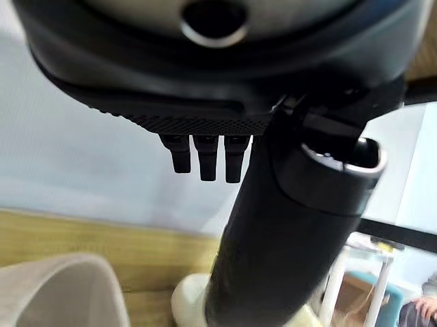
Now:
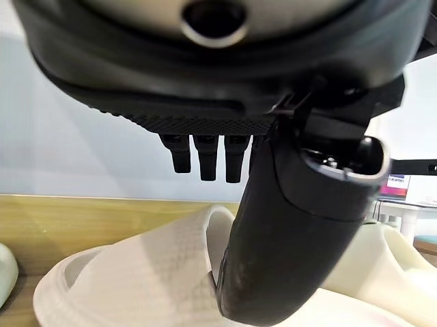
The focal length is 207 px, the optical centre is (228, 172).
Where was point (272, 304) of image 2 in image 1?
on the gripper
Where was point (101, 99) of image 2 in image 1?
on the gripper
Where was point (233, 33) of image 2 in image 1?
on the gripper
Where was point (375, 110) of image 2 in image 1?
on the gripper
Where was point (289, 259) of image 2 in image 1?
on the gripper
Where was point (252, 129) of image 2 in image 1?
on the gripper
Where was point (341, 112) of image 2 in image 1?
on the gripper
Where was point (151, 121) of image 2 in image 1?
on the gripper
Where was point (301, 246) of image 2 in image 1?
on the gripper
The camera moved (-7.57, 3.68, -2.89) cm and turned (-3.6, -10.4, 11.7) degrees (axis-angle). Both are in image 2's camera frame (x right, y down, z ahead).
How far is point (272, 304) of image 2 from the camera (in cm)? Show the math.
Match in image 1: it moves with the camera, so can't triangulate
Depth ≈ 8.1 cm
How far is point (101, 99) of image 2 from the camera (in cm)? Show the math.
Match in image 1: it moves with the camera, so can't triangulate
Depth ≈ 6.3 cm
